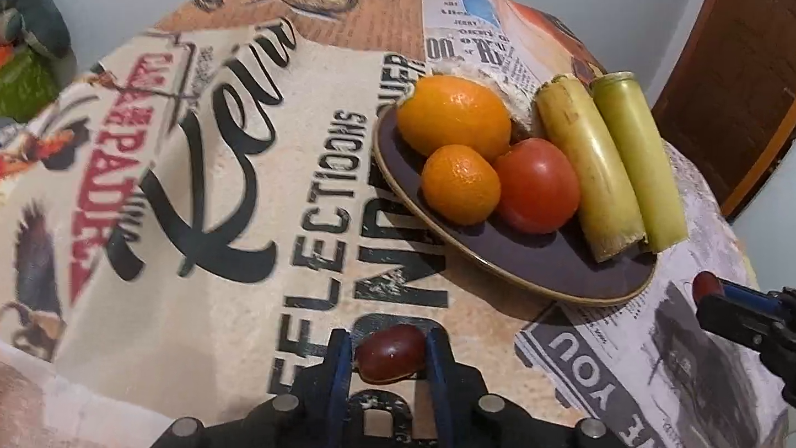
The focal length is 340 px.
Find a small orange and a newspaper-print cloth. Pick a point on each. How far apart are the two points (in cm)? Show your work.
Small orange: pixel (458, 182), depth ~ 13.8 cm
Newspaper-print cloth: pixel (164, 249), depth ~ 13.0 cm
Difference across the image ~ 13.5 cm
Depth difference = 13.8 - 13.0 = 0.8 cm
Distance = sqrt(difference across the image**2 + depth difference**2) = sqrt(13.5**2 + 0.8**2) = 13.5 cm
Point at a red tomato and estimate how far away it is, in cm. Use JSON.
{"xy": [538, 180], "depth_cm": 14.3}
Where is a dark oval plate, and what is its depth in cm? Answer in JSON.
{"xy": [556, 264], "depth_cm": 15.7}
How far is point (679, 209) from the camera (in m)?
0.141
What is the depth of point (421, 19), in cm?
36.2
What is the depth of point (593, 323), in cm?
14.7
